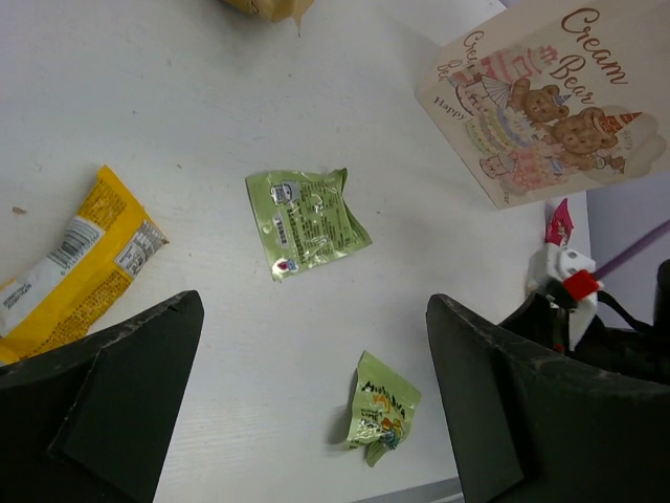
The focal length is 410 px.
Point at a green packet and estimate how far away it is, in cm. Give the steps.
Position in the image: (308, 227)
Opposite edges: (291, 170), (323, 263)
Size in the image = sqrt((323 - 291)^2 + (263 - 170)^2) = 98 px
Physical size: about 8.8 cm
Depth = focal length * physical size / size in the image = 410 * 8.8 / 98 = 36.8 cm
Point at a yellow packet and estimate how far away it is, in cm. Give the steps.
Position in the image: (52, 303)
Opposite edges: (46, 257), (107, 309)
Size in the image = sqrt((107 - 46)^2 + (309 - 257)^2) = 80 px
Physical size: about 4.6 cm
Depth = focal length * physical size / size in the image = 410 * 4.6 / 80 = 23.6 cm
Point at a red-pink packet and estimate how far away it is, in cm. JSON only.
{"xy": [559, 230], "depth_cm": 66.1}
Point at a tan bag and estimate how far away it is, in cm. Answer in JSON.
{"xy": [548, 99], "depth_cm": 42.5}
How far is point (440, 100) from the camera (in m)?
0.486
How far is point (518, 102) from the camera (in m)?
0.443
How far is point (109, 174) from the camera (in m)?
0.264
